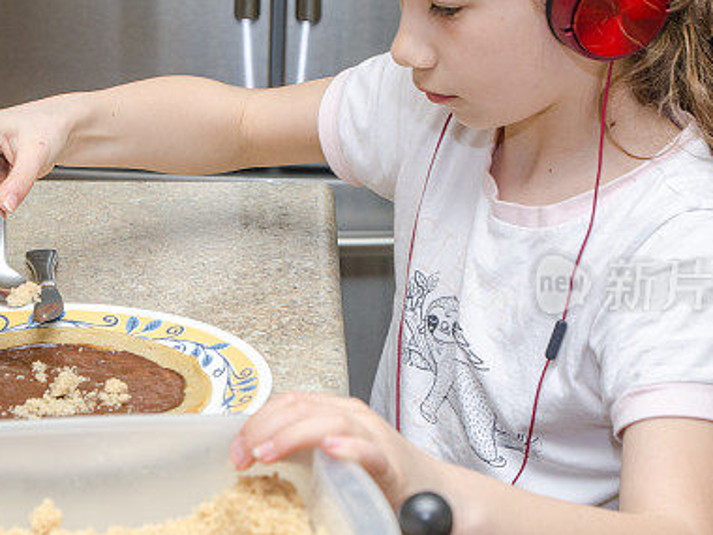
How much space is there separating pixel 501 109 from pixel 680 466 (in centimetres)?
30

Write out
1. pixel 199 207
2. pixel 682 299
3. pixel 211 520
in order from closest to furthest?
pixel 211 520 → pixel 682 299 → pixel 199 207

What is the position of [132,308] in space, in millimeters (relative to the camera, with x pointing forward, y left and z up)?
(1155, 182, -34)

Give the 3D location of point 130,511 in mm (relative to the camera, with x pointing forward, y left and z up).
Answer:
(748, 119, -129)

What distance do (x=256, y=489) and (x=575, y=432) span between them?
0.46 metres

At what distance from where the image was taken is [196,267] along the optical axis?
51.2 inches

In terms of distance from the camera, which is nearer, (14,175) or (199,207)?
(14,175)

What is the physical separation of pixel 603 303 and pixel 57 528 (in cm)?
49

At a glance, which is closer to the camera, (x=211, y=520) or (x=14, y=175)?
(x=211, y=520)

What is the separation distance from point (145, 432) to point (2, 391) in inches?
11.5

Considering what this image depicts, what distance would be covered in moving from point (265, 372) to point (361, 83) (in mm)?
440

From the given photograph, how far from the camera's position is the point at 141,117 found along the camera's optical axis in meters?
1.43

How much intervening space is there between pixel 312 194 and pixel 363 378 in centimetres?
106

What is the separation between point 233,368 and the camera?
104 centimetres

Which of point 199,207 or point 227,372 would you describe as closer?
point 227,372

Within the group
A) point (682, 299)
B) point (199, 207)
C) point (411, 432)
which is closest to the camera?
point (682, 299)

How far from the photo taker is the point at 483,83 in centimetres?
105

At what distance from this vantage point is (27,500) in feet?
2.43

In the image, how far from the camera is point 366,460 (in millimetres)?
718

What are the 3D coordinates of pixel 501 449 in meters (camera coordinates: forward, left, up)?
(1.14, -0.11, -0.14)

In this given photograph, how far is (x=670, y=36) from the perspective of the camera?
1115mm

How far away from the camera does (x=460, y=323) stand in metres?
1.17

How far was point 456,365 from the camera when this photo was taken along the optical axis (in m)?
1.17
